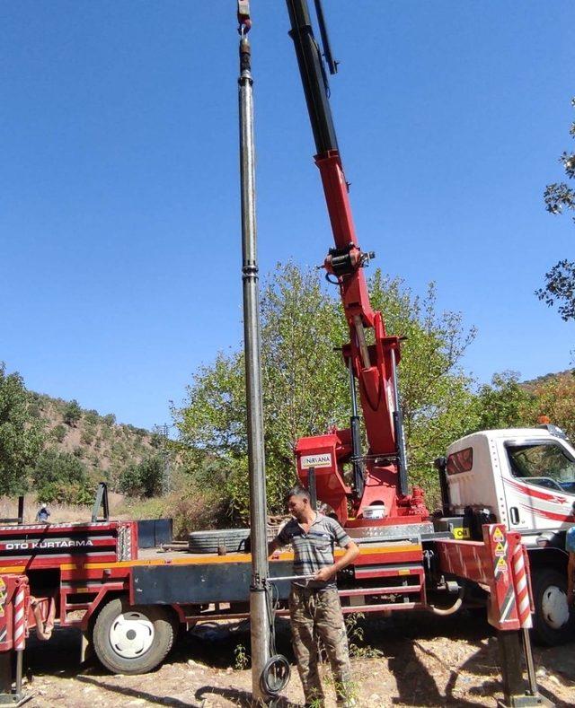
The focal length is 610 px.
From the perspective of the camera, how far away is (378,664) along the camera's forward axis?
679cm

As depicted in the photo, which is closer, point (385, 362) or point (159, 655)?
point (159, 655)

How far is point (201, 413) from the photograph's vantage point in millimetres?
20250

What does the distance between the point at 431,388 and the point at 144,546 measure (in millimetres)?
12366

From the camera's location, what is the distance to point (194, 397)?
21062 mm

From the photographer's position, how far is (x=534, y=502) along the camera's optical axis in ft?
25.6

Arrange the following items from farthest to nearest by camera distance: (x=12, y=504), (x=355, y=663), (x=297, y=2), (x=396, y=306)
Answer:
(x=12, y=504) → (x=396, y=306) → (x=297, y=2) → (x=355, y=663)

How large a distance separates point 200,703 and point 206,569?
1.46 m

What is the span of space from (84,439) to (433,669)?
72071mm

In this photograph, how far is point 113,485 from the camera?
54719 millimetres

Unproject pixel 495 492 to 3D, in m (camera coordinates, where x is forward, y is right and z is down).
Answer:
(7.86, 2.68, 1.79)

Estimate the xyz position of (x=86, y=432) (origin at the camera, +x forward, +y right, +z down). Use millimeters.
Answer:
(75125, -24783, 9758)

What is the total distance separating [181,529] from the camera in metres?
21.9

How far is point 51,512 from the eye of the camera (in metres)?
31.4

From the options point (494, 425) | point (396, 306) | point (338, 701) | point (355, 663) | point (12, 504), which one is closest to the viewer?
point (338, 701)

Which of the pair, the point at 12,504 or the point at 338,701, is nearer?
the point at 338,701

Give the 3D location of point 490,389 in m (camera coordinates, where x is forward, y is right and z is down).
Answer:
(29.22, 9.73, 1.73)

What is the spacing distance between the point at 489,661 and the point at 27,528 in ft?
18.0

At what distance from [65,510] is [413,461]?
2386cm

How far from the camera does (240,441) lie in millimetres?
20172

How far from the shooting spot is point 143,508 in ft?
92.8

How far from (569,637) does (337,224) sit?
6.10 meters

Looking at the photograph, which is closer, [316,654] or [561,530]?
[316,654]
